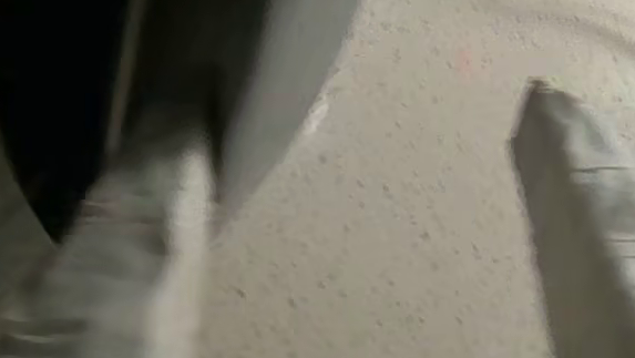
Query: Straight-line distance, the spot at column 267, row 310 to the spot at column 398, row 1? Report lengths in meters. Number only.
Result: 0.187
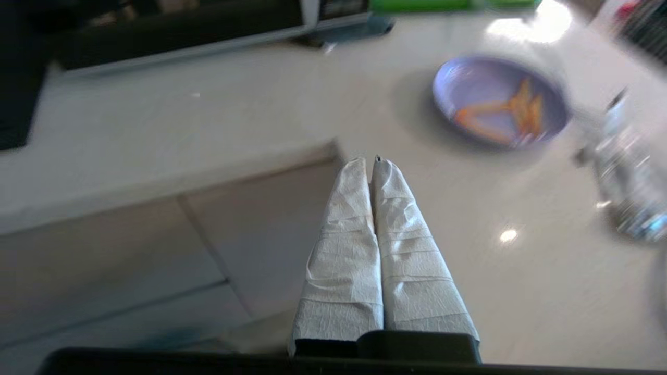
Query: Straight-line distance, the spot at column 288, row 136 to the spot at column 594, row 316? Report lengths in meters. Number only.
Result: 0.400
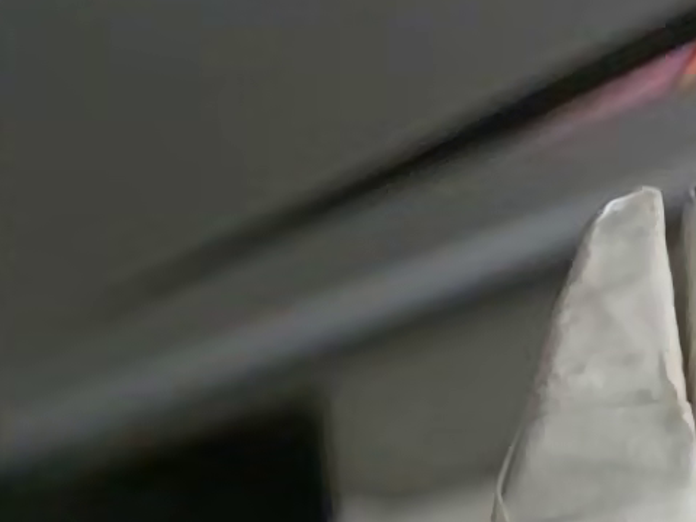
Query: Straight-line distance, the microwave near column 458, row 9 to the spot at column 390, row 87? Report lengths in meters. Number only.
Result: 0.031
